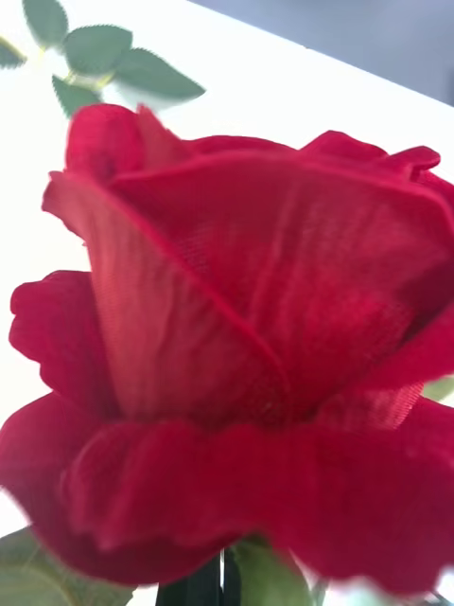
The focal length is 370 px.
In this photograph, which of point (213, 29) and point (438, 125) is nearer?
point (213, 29)

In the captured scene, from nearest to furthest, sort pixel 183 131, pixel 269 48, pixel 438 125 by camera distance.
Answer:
pixel 183 131 < pixel 269 48 < pixel 438 125

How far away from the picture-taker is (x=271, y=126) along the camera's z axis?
303 mm

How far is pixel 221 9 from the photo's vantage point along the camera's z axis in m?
0.296

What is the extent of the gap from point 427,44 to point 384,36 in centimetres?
7.1

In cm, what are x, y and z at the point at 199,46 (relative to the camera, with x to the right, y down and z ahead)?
(-1.9, -19.4, 27.8)

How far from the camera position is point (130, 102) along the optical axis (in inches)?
9.89

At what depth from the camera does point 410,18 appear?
1.312ft

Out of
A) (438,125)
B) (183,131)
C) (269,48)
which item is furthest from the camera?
(438,125)

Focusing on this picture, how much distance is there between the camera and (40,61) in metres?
0.225

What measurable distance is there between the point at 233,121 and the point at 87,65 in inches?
4.25

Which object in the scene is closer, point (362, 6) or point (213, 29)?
point (213, 29)

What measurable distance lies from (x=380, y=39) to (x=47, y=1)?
322 millimetres

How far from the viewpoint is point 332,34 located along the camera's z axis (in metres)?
0.349

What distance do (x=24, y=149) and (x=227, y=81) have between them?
161mm

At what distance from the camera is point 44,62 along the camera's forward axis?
22.6cm

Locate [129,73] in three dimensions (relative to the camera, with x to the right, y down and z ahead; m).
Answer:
(-0.065, -0.156, 0.249)

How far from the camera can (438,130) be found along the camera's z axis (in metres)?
0.406

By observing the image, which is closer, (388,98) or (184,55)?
(184,55)

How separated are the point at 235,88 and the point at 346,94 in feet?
0.403

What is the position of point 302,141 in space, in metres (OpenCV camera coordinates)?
(0.066, -0.139, 0.316)

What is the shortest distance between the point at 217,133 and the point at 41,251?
15.3cm

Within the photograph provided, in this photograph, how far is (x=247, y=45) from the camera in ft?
0.975
